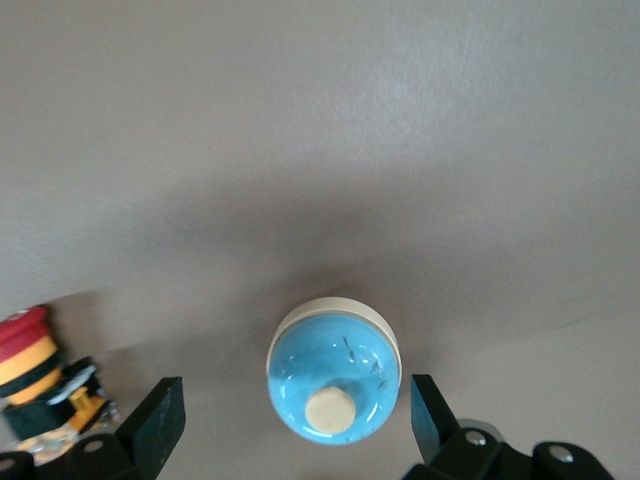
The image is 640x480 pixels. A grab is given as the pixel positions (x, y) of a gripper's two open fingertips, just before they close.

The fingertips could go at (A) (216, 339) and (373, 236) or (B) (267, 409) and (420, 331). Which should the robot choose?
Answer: B

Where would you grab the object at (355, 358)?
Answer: [[251, 356], [418, 368]]

